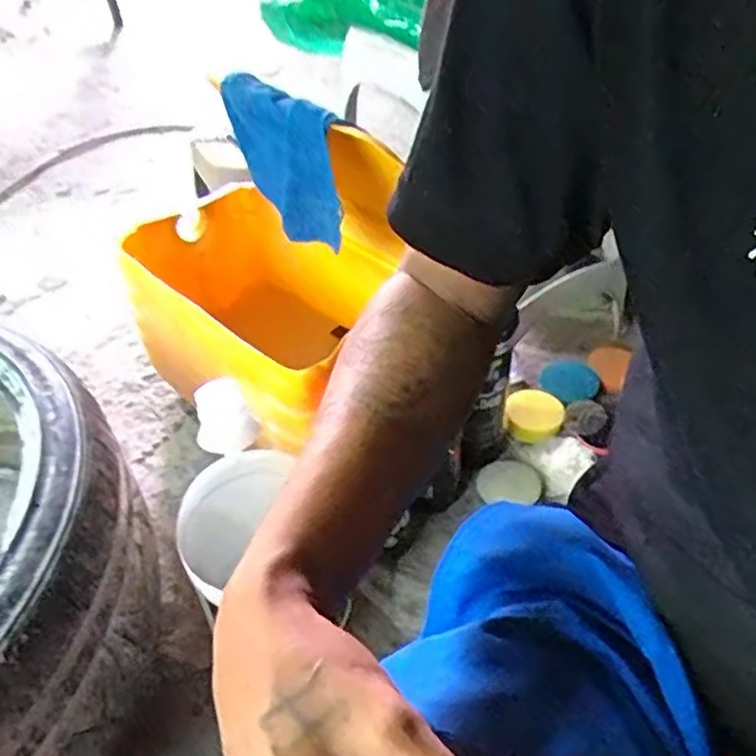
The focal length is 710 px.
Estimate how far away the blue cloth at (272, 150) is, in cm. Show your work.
Edges: (269, 85), (336, 251)
True span ≈ 19.2 cm
Span in the image = √((336 - 269)² + (251 - 85)²) = 179 px
Distance = focal length · true span / span in the image = 710 · 19.2 / 179 = 76.2 cm
